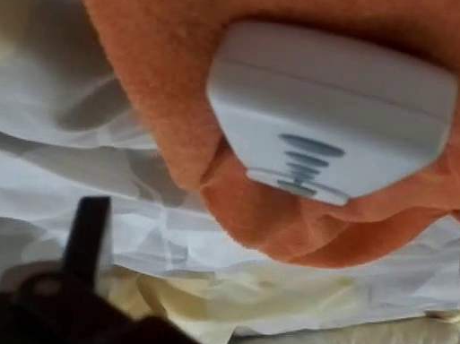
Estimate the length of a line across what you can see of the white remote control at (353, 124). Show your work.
True size ≈ 5.7 cm
Opposite edges: (207, 88), (444, 147)
Size in the image = √((444 - 207)² + (147 - 88)²) = 244 px
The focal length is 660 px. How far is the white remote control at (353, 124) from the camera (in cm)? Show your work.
Depth = focal length · true size / size in the image = 660 · 5.7 / 244 = 15.4 cm
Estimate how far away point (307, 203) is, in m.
0.316
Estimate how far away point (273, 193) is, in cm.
30.6
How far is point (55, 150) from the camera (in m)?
0.347
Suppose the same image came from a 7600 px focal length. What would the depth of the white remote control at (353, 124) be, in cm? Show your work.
Depth = focal length · true size / size in the image = 7600 · 5.7 / 244 = 177.5 cm
